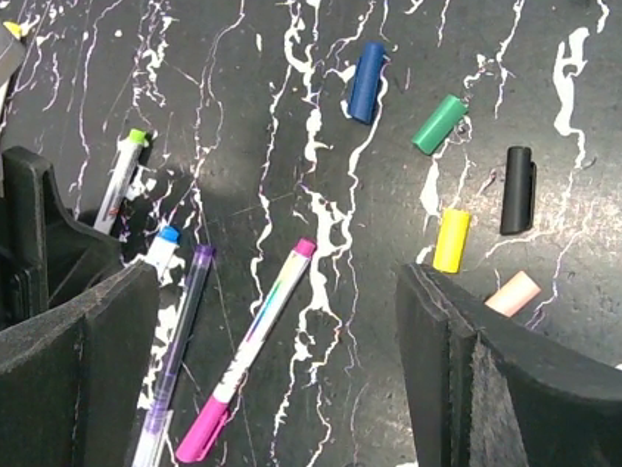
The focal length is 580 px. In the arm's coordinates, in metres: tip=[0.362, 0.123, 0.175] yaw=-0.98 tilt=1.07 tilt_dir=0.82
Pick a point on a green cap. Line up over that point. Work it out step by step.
Green cap: pixel (451, 109)
Going straight down, the gripper lands at: (404, 280)
Gap right in the image ≈ 0.029 m
Gap up in the image ≈ 0.082 m
Image right, in the arm's axes = (cos(yaw), sin(yaw)) = (cos(-0.98), sin(-0.98)) = (0.557, -0.830)
Image up, in the arm's axes = (-sin(yaw), cos(yaw)) = (0.830, 0.557)
Move = gap right * image right + gap up * image up = 0.029 * (0.557, -0.830) + 0.082 * (0.830, 0.557) = (0.084, 0.022) m
New position = tip + move = (0.362, 0.123) + (0.084, 0.022) = (0.446, 0.145) m
Distance to move = sqrt(0.084^2 + 0.022^2) = 0.087 m
Lined up to begin with (within 0.02 m)? 0.087 >= 0.02, so no
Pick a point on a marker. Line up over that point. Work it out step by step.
Marker: pixel (199, 438)
Going straight down, the gripper lands at: (404, 280)
Gap right in the image ≈ -0.113 m
Gap up in the image ≈ -0.086 m
Image right, in the arm's axes = (cos(yaw), sin(yaw)) = (cos(-0.98), sin(-0.98)) = (0.557, -0.830)
Image up, in the arm's axes = (-sin(yaw), cos(yaw)) = (0.830, 0.557)
Move = gap right * image right + gap up * image up = -0.113 * (0.557, -0.830) + (-0.086) * (0.830, 0.557) = (-0.134, 0.046) m
New position = tip + move = (0.362, 0.123) + (-0.134, 0.046) = (0.228, 0.169) m
Distance to move = sqrt((-0.134)^2 + 0.046^2) = 0.142 m
Lined up to begin with (within 0.02 m)? 0.142 >= 0.02, so no
